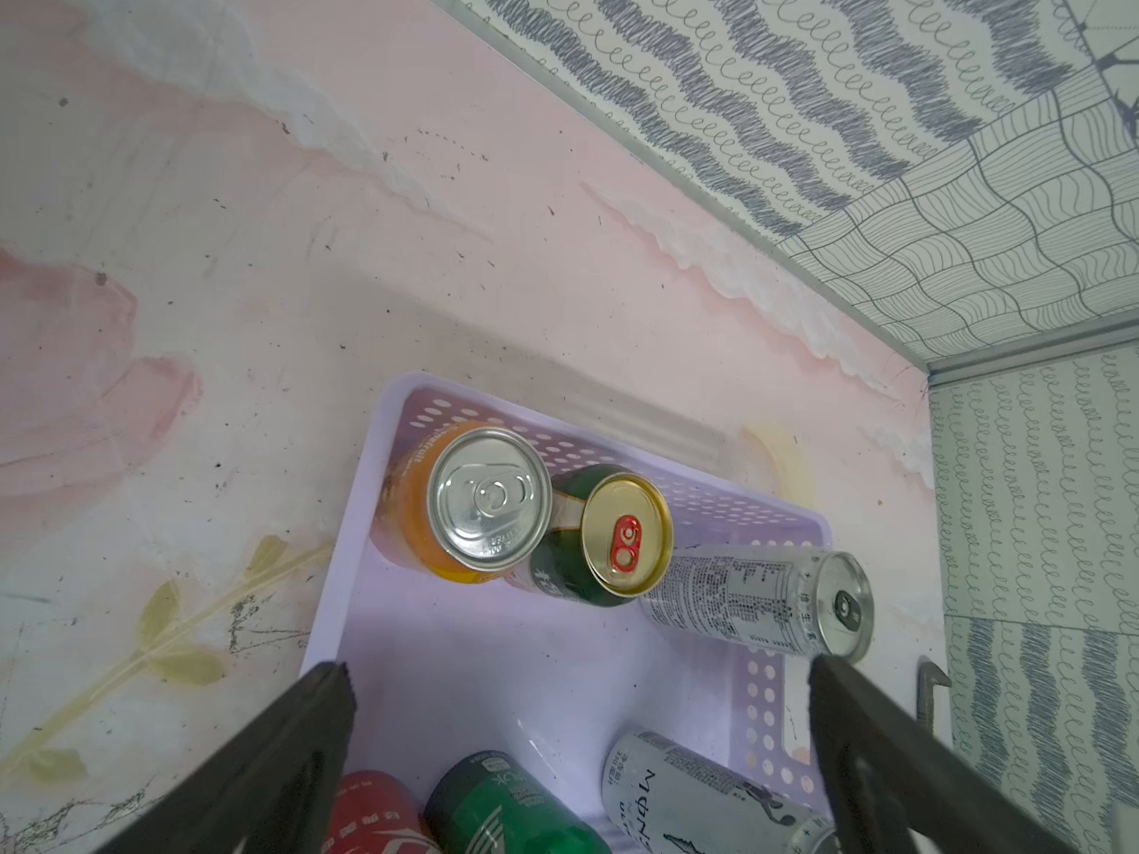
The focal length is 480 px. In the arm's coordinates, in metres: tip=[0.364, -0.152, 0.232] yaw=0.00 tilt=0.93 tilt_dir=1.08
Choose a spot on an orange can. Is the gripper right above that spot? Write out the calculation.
Orange can: at (462, 517)
Going straight down, the gripper lands at: (374, 619)
Gap right in the image ≈ 0.007 m
Gap up in the image ≈ 0.041 m
Image right, in the arm's axes = (cos(yaw), sin(yaw)) = (cos(0.00), sin(0.00)) = (1.000, 0.000)
Image up, in the arm's axes = (-sin(yaw), cos(yaw)) = (0.000, 1.000)
Move = gap right × image right + gap up × image up = 0.007 × (1.000, 0.000) + 0.041 × (0.000, 1.000) = (0.007, 0.041) m
Goal = tip + move = (0.364, -0.152) + (0.007, 0.041) = (0.371, -0.111) m
Length of the move = √(0.007² + 0.041²) = 0.042 m
Lined up (within 0.02 m)? 0.042 ≥ 0.02, so no
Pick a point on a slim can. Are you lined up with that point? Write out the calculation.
Slim can: at (780, 597)
Going straight down, the gripper lands at: (374, 619)
Gap right in the image ≈ 0.184 m
Gap up in the image ≈ 0.011 m
Image right, in the arm's axes = (cos(yaw), sin(yaw)) = (cos(0.00), sin(0.00)) = (1.000, 0.000)
Image up, in the arm's axes = (-sin(yaw), cos(yaw)) = (0.000, 1.000)
Move = gap right × image right + gap up × image up = 0.184 × (1.000, 0.000) + 0.011 × (0.000, 1.000) = (0.184, 0.011) m
Goal = tip + move = (0.364, -0.152) + (0.184, 0.011) = (0.548, -0.141) m
Length of the move = √(0.184² + 0.011²) = 0.184 m
Lined up (within 0.02 m)? 0.184 ≥ 0.02, so no
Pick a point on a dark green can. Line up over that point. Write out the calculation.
Dark green can: at (599, 559)
Going straight down, the gripper lands at: (374, 619)
Gap right in the image ≈ 0.074 m
Gap up in the image ≈ 0.028 m
Image right, in the arm's axes = (cos(yaw), sin(yaw)) = (cos(0.00), sin(0.00)) = (1.000, 0.000)
Image up, in the arm's axes = (-sin(yaw), cos(yaw)) = (0.000, 1.000)
Move = gap right × image right + gap up × image up = 0.074 × (1.000, 0.000) + 0.028 × (0.000, 1.000) = (0.074, 0.028) m
Goal = tip + move = (0.364, -0.152) + (0.074, 0.028) = (0.438, -0.124) m
Length of the move = √(0.074² + 0.028²) = 0.079 m
Lined up to begin with (within 0.02 m)? 0.079 ≥ 0.02, so no
